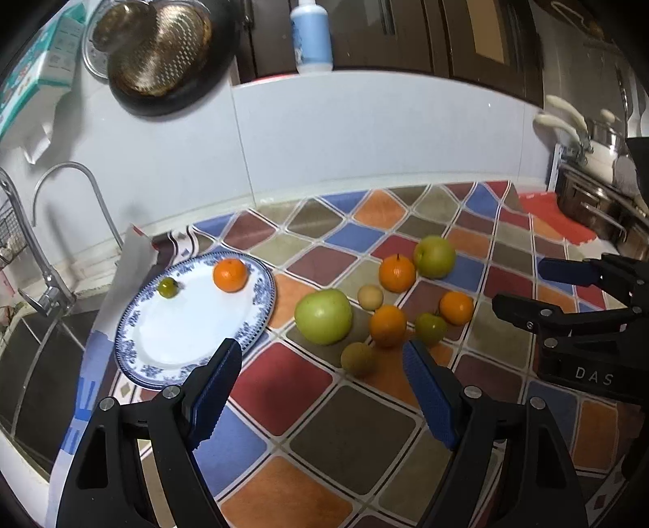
**Question:** I'd like to know which is nearer the camera: the point at (337, 308) or the point at (346, 114).
(a) the point at (346, 114) (b) the point at (337, 308)
**Answer:** (b)

**Question:** farther from camera: the point at (482, 99) than the point at (220, 389)?
(a) No (b) Yes
**Answer:** (b)

**Question:** Please determine whether the point at (365, 76) is closer to the camera than the point at (347, 451).
(a) Yes (b) No
**Answer:** (b)

**Question:** Please tell me the depth of the point at (372, 141) as seen from the camera.
(a) 55.8 cm (b) 36.4 cm
**Answer:** (b)

**Question:** distance the point at (220, 389) and the point at (482, 99)
(a) 113.9 cm (b) 228.6 cm (c) 28.3 cm (d) 56.8 cm
**Answer:** (d)

**Question:** How far is it from the point at (346, 114) over to the point at (347, 451)?
(a) 59.2 cm (b) 42.0 cm
**Answer:** (b)

